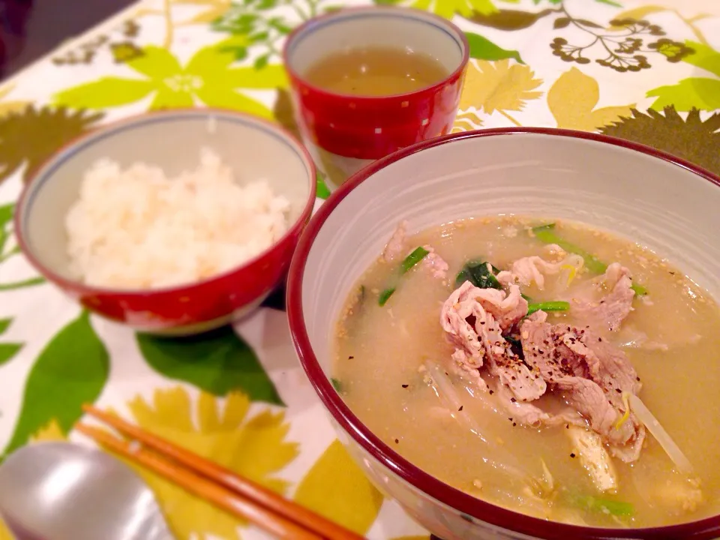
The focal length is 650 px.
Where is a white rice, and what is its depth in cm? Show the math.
Position in the image: (169, 225)
Endpoints: (67, 234), (288, 211)
Size in pixels = sqrt((288 - 67)^2 + (234 - 211)^2) = 222 px
Physical size ≈ 9.4 cm
Distance = focal length * physical size / size in pixels = 650 * 9.4 / 222 = 27.5 cm
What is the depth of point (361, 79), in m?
0.316
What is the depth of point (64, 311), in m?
0.264
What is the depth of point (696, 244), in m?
0.235
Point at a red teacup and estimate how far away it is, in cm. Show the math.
Position in the image: (372, 116)
Endpoints: (303, 136), (457, 28)
Size in pixels = sqrt((457 - 303)^2 + (136 - 28)^2) = 188 px
Physical size ≈ 8.2 cm
Distance = focal length * physical size / size in pixels = 650 * 8.2 / 188 = 28.4 cm
